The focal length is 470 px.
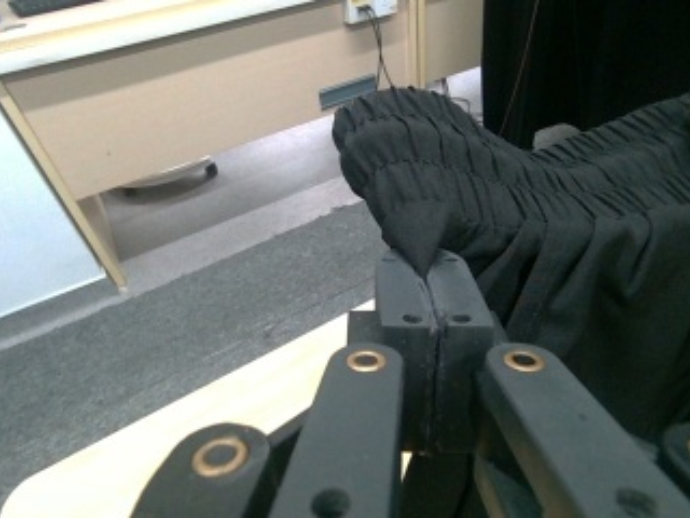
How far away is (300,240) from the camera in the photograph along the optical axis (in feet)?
5.06

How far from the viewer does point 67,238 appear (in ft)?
4.36

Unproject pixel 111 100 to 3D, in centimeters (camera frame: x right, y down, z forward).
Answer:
(-59.3, -40.3, 121.4)

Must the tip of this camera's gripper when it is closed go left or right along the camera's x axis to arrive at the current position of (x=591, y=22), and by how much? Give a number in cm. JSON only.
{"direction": "right", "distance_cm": 72.4}

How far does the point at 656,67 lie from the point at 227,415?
58.29 inches

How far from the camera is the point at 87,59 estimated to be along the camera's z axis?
3.756 feet

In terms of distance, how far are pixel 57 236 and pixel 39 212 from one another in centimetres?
8.1

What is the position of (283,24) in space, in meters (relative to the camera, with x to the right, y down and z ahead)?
(-0.170, -0.653, 1.311)

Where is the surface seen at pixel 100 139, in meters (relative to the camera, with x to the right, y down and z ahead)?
(-0.639, -0.314, 1.253)

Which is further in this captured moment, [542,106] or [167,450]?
[542,106]

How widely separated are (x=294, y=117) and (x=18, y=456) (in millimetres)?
1138

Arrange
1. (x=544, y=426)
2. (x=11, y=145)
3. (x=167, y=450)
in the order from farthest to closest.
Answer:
(x=11, y=145), (x=167, y=450), (x=544, y=426)

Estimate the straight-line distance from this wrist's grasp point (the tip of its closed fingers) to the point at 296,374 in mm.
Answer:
366

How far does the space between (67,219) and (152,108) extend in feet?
1.24

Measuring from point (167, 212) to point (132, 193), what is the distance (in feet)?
0.80

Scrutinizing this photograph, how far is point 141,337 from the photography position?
4.328ft

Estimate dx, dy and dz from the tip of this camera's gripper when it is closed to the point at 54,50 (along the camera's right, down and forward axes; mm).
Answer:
(-676, -483, 981)

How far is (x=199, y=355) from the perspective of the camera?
1245mm

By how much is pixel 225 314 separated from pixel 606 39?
1364mm

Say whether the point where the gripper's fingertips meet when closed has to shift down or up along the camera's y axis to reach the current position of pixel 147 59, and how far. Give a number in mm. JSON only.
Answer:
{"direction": "up", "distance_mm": 512}

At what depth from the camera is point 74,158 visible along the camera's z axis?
4.097 feet

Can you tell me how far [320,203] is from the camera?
1.68 metres

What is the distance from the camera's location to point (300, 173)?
1.86 m

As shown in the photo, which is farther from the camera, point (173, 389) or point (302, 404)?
point (173, 389)

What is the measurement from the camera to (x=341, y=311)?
1290 mm

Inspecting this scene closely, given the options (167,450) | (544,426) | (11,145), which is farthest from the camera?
(11,145)
